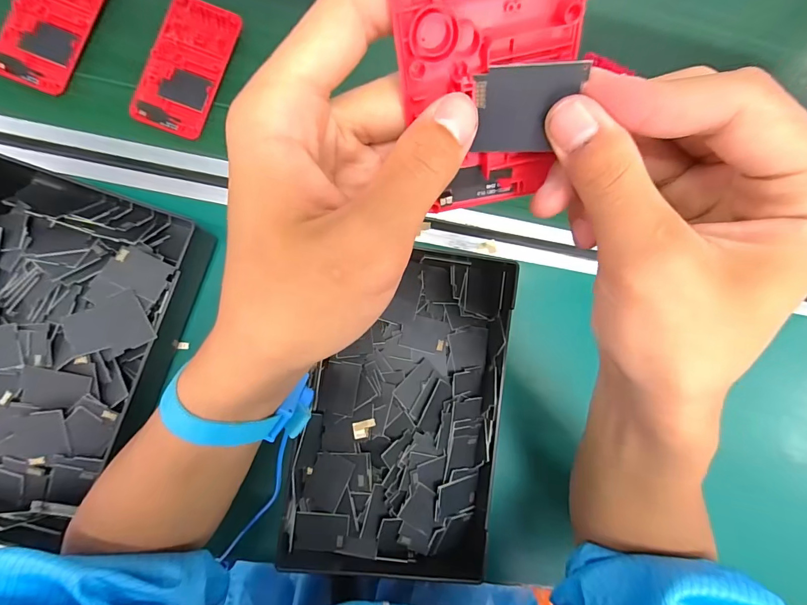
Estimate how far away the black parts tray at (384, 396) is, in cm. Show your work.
Opposite edges: (421, 248), (384, 577)
True size ≈ 28.4 cm
Size in the image = √((421 - 384)² + (577 - 248)²) = 331 px
Focal length ≈ 400 px
Depth = focal length · true size / size in the image = 400 · 28.4 / 331 = 34.3 cm
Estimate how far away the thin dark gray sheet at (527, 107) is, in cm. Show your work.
Opposite edges: (474, 77), (589, 77)
True size ≈ 4.2 cm
Size in the image = 589 - 474 = 115 px
Depth = focal length · true size / size in the image = 400 · 4.2 / 115 = 14.6 cm
